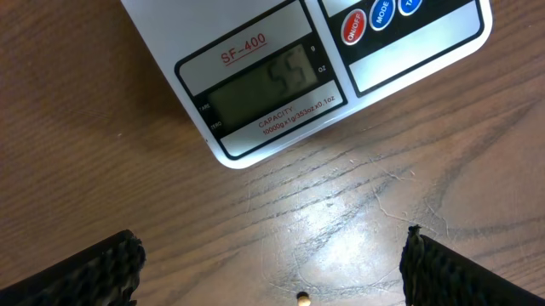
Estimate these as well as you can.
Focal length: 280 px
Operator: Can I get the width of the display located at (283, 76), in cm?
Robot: ~2.1 cm
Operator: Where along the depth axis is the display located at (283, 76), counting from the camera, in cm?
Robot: ~13.5 cm
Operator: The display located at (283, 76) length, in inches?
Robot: ~2.0 in
